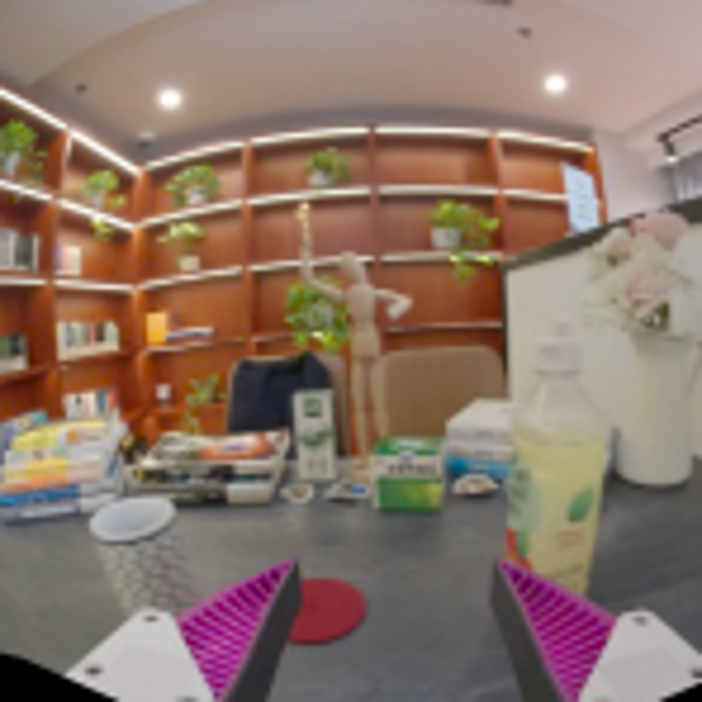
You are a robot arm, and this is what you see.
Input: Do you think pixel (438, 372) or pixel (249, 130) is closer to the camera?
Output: Pixel (438, 372)
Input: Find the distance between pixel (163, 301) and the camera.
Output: 8 feet
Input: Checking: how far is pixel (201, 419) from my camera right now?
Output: 8 feet
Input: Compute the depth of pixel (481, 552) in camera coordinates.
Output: 1 foot
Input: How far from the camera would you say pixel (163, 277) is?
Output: 8 feet
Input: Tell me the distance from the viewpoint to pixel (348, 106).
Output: 8 feet
